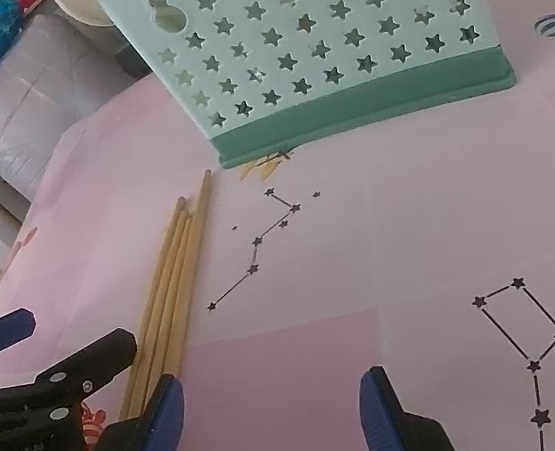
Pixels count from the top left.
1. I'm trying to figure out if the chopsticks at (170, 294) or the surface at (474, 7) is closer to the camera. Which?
The surface at (474, 7).
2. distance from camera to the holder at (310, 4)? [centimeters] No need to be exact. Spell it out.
Twenty centimetres.
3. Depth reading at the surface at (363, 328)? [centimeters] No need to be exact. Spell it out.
Sixteen centimetres.
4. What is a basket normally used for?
Holding and storing things
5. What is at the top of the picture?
A green plastic basket
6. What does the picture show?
Black gripper fingers are over a pink and white surface printed with constellations, near some thin wooden sticks and a green plastic container with star-shaped holes.
